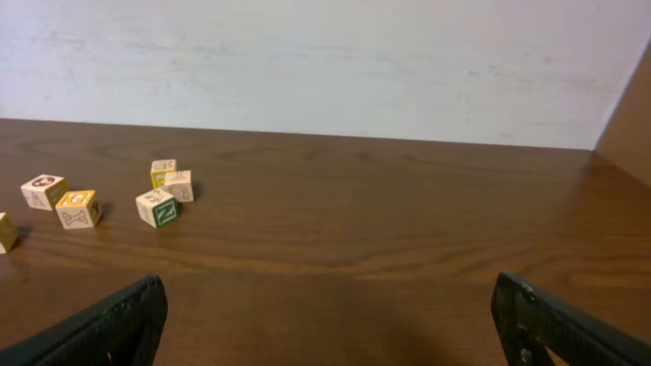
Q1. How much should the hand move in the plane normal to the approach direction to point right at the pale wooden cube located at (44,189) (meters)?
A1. 0.309 meters left / 0.087 meters down

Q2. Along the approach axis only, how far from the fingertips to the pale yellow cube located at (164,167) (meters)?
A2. Approx. 0.316 meters

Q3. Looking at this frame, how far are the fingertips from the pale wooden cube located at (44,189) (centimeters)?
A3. Approx. 40.7 centimeters

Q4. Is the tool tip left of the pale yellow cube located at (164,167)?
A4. No

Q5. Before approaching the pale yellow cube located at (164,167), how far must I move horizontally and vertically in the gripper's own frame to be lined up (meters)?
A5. 0.204 meters left / 0.086 meters down

